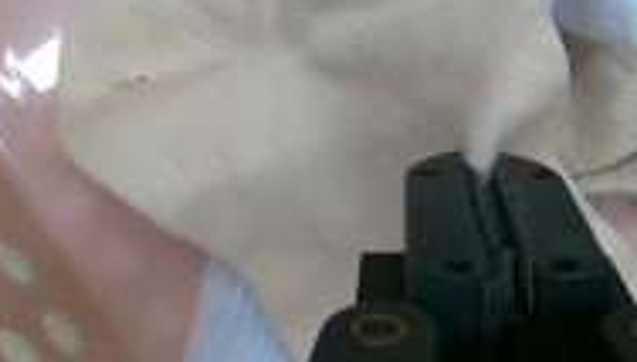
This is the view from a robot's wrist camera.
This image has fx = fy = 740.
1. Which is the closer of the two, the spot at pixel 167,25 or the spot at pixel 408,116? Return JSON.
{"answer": "spot at pixel 408,116"}
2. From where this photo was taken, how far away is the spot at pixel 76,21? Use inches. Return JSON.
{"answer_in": 6.0}
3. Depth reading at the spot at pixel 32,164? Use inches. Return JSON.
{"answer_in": 6.2}
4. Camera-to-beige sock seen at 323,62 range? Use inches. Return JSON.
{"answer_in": 4.7}
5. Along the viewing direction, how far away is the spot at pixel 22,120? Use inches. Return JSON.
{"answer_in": 6.3}
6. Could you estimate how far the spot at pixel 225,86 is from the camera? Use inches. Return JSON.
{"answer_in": 5.5}
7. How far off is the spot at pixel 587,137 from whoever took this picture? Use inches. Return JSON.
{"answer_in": 5.2}
